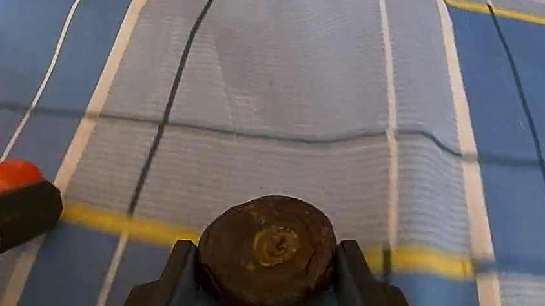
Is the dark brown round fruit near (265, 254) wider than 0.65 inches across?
Yes.
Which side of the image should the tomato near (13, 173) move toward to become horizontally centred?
Right.
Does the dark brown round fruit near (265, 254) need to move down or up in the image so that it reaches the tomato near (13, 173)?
Up.
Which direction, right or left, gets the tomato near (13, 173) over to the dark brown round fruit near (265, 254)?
Right.
